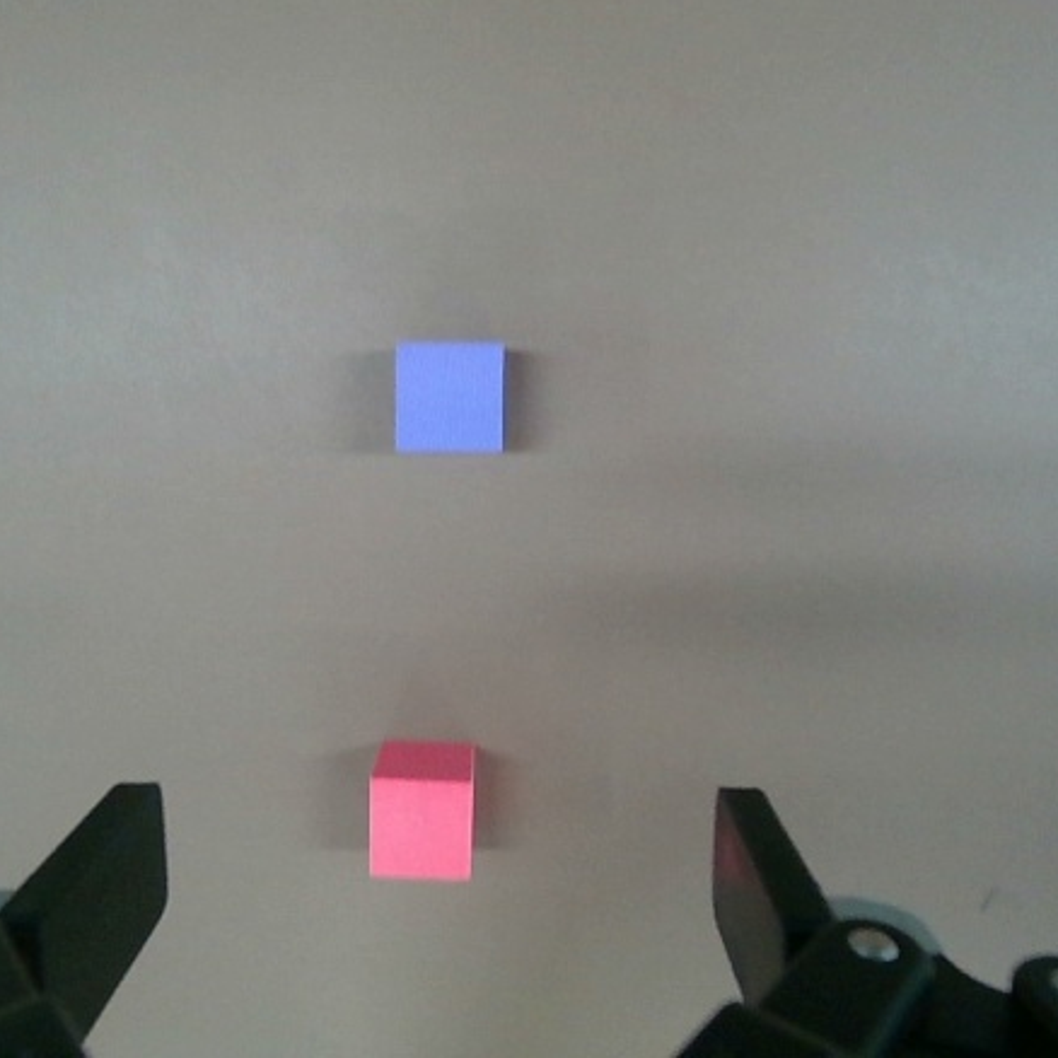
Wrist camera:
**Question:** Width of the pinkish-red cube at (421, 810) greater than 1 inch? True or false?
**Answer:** true

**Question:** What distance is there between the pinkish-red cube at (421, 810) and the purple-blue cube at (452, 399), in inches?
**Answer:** 9.6 inches

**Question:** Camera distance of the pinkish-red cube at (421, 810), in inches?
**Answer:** 22.0 inches

